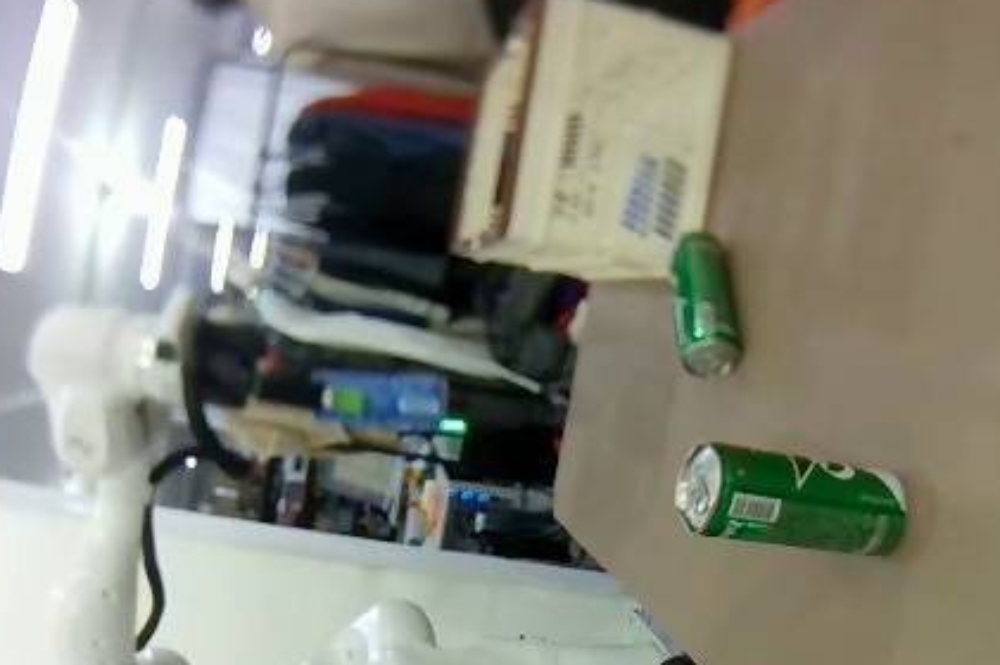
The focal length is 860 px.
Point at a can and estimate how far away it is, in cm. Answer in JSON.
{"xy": [735, 492], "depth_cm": 43.1}
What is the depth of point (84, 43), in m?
3.011
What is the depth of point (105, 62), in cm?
319.8
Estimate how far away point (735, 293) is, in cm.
72.9
